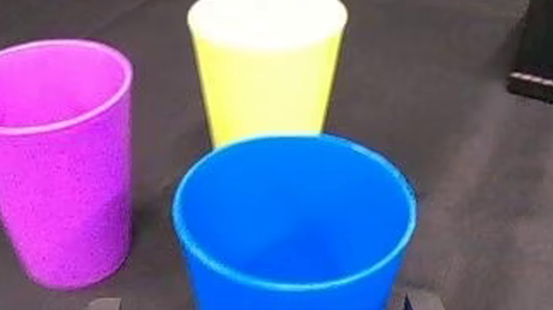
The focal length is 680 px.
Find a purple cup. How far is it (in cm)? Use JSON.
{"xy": [40, 108], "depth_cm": 27.3}
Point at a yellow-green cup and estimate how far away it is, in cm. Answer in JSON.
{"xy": [269, 28], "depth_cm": 29.6}
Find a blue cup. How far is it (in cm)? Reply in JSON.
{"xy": [295, 225], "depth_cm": 22.1}
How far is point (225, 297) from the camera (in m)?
0.17
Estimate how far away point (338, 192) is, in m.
0.21
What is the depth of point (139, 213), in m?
0.30
